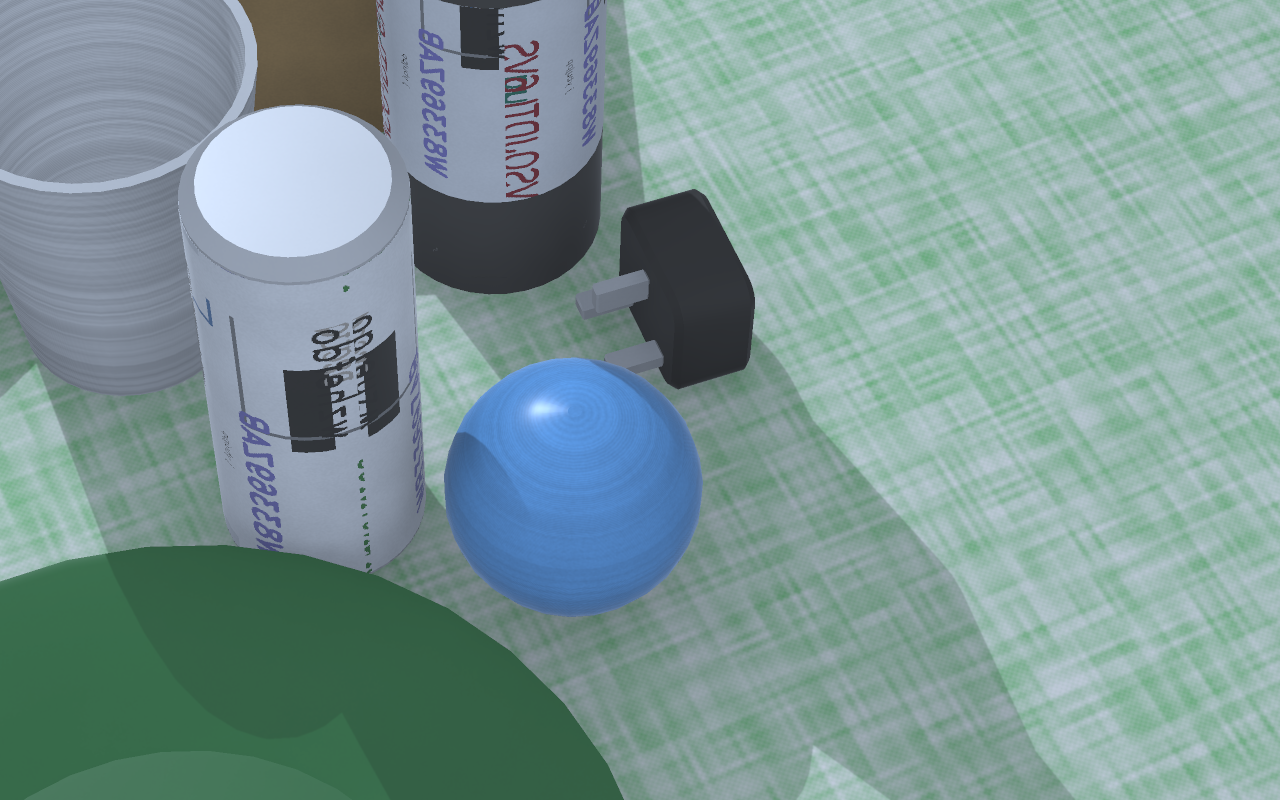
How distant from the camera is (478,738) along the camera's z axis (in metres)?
0.74

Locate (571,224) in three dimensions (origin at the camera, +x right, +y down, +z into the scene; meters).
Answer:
(-0.019, -0.048, 0.831)

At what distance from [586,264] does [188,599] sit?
16.0 centimetres

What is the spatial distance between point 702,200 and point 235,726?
7.46 inches

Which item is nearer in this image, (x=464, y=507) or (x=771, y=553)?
(x=464, y=507)

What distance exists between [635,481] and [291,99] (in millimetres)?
190

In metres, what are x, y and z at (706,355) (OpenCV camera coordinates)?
(0.018, -0.012, 0.809)

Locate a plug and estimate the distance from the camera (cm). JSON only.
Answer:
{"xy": [678, 292], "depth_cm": 79.5}

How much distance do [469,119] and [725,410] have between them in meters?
0.11

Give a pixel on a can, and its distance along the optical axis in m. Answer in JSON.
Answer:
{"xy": [308, 332], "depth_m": 0.692}

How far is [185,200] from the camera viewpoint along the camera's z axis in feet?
2.25

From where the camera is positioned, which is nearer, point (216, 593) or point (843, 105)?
point (216, 593)

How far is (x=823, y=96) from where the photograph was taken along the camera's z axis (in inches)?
34.94

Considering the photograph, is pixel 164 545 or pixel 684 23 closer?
pixel 164 545

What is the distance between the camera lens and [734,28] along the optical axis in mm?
902

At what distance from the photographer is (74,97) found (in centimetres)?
80.8

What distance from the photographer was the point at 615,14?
35.60 inches

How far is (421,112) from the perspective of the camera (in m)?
0.79

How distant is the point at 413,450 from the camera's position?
759 mm
